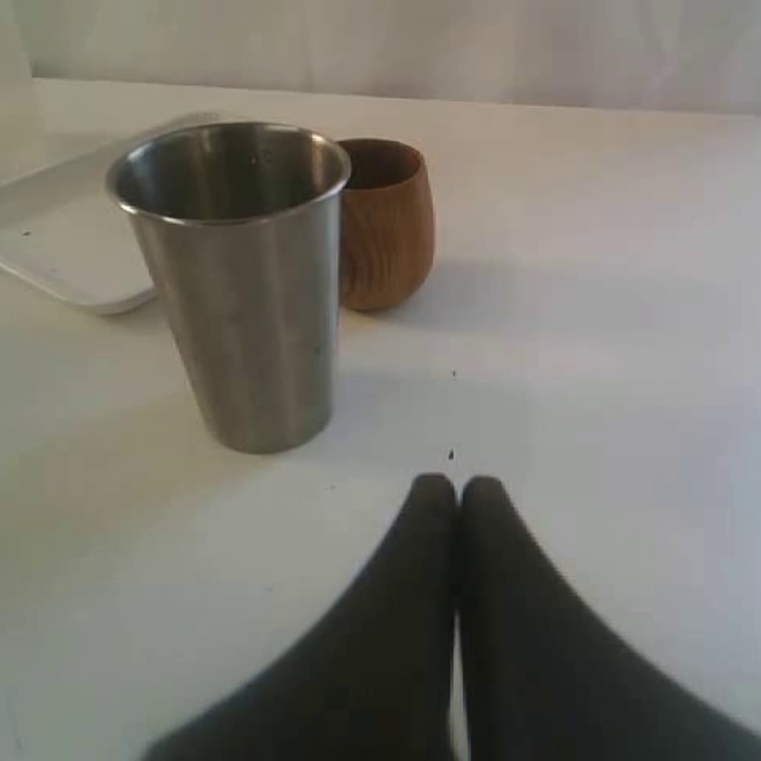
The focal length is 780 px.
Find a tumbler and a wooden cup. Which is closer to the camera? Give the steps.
Tumbler: at (246, 286), depth ≈ 27.5 cm
Wooden cup: at (384, 222), depth ≈ 39.1 cm
Comparison: 27.5 < 39.1
Answer: tumbler
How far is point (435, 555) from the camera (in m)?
0.09
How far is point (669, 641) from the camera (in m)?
0.27
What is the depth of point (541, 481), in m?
0.33
